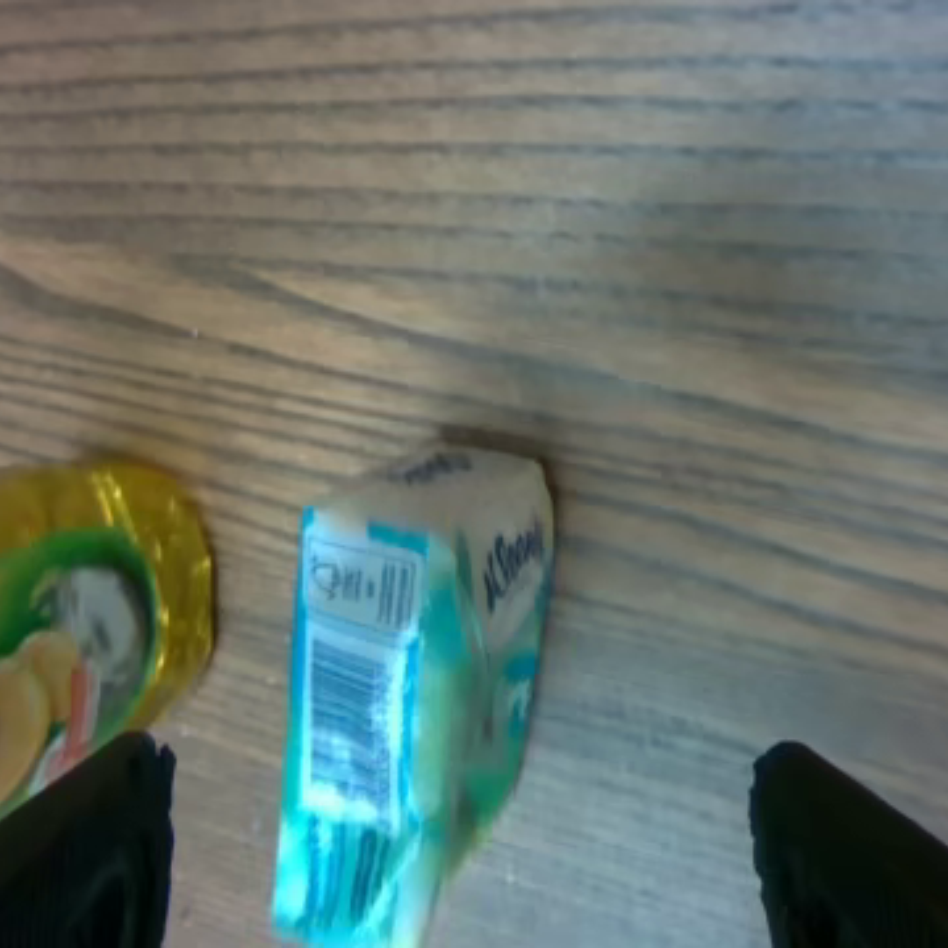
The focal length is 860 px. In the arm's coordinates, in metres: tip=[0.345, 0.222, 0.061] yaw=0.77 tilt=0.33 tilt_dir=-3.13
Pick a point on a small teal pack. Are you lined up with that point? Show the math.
Small teal pack: pixel (414, 688)
Spot straight below the gripper: (577, 580)
Error right in the image ≈ -0.014 m
Error up in the image ≈ 0.000 m
Image right, in the arm's axes = (cos(yaw), sin(yaw)) = (cos(0.77), sin(0.77)) = (0.718, 0.696)
Image up, in the arm's axes = (-sin(yaw), cos(yaw)) = (-0.696, 0.718)
Move = error right × image right + error up × image up = -0.014 × (0.718, 0.696) + 0.000 × (-0.696, 0.718) = (-0.010, -0.010) m
Target = tip + move = (0.345, 0.222) + (-0.010, -0.010) = (0.335, 0.212) m
Distance to move = √((-0.010)² + (-0.010)²) = 0.014 m
Lined up (within 0.02 m)? 0.014 < 0.02, so yes
